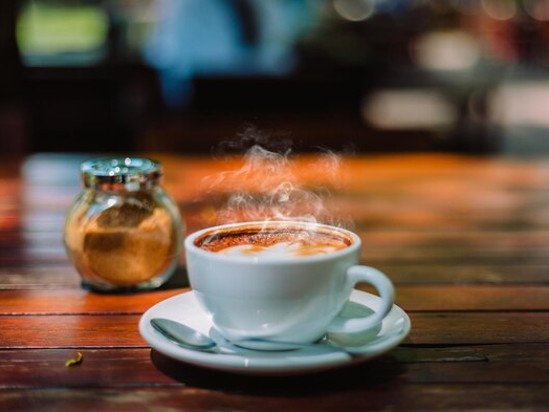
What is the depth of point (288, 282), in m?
0.632
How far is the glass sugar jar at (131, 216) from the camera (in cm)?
86.6
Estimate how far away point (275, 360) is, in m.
0.626
